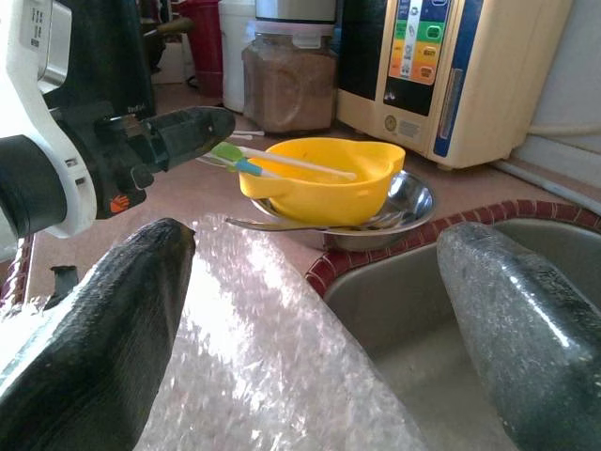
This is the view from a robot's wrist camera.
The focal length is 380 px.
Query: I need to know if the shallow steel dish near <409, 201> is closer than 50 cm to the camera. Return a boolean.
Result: true
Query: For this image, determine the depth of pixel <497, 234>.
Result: about 8.5 cm
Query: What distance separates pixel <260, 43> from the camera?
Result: about 49.8 cm
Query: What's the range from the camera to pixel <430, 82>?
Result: about 40.0 cm
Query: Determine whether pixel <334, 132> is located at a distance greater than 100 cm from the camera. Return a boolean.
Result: false
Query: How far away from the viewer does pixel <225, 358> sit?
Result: about 15.9 cm
